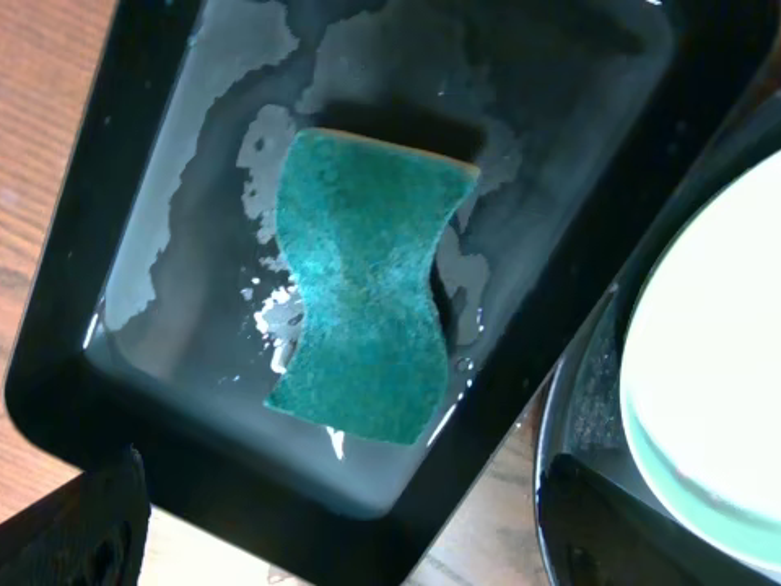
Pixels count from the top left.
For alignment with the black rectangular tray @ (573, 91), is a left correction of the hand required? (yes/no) no
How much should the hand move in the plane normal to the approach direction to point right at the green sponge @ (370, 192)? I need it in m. 0.010 right, 0.023 up
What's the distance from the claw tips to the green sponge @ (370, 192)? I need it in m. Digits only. 0.112
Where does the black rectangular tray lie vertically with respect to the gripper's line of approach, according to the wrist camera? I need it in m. 0.053 up
